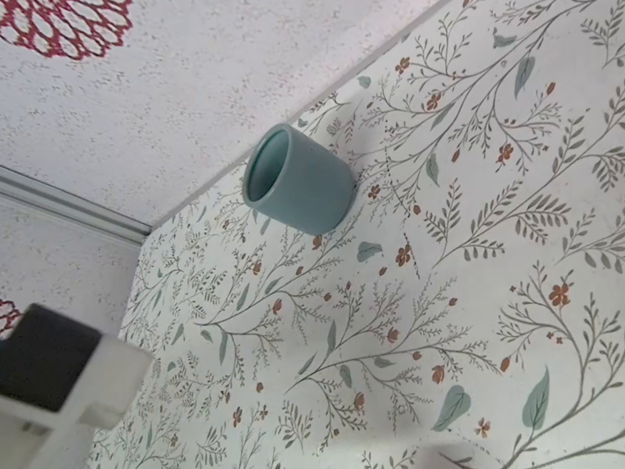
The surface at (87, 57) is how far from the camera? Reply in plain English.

In camera coordinates, the surface at (87, 57) has a depth of 66.9 centimetres.

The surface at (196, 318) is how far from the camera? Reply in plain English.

In camera coordinates, the surface at (196, 318) has a depth of 64.6 centimetres.

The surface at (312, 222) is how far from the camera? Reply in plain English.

In camera coordinates, the surface at (312, 222) has a depth of 45.6 centimetres.

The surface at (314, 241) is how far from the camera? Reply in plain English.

In camera coordinates, the surface at (314, 241) has a depth of 48.9 centimetres.

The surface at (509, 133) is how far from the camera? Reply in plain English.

In camera coordinates, the surface at (509, 133) has a depth of 32.8 centimetres.

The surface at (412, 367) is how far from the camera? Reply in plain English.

In camera coordinates, the surface at (412, 367) has a depth of 32.7 centimetres.

